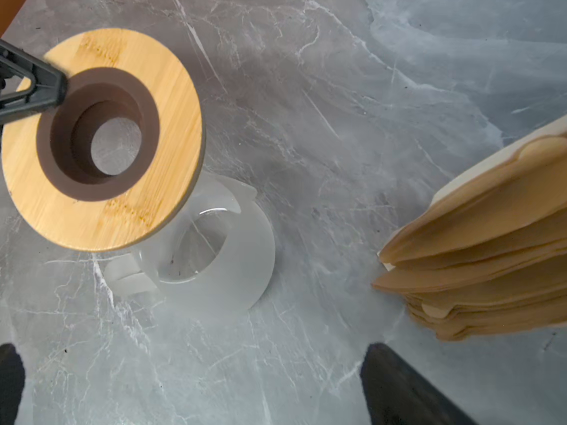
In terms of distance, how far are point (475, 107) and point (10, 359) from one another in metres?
0.339

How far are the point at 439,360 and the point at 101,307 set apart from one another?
0.872 feet

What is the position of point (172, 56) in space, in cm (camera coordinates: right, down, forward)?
(-5.1, -6.8, 14.3)

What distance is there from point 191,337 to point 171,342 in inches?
0.72

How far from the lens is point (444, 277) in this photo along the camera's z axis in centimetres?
23.0

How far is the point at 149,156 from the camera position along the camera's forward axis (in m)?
0.140

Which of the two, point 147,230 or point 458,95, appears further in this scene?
point 458,95

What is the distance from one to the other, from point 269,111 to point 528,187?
20.5 centimetres

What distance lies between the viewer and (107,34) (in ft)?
0.460

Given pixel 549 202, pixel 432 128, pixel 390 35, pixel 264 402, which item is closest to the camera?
pixel 549 202

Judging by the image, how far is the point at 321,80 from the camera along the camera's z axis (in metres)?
0.341

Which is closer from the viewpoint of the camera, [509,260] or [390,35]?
[509,260]

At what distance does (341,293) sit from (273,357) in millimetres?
66

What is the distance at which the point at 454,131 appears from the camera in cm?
30.6

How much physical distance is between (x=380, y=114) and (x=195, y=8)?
0.904 feet

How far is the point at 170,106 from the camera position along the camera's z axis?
5.56 inches

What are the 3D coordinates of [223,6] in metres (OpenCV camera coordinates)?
(-0.075, -0.246, 0.401)

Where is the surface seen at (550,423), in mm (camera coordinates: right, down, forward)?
(138, 105, 244)

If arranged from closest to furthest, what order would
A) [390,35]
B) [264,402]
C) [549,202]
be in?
[549,202], [264,402], [390,35]

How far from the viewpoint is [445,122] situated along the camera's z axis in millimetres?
309

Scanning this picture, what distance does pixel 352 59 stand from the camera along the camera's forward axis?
1.128 feet

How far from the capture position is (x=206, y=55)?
14.88 inches

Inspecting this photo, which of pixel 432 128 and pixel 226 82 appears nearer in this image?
pixel 432 128
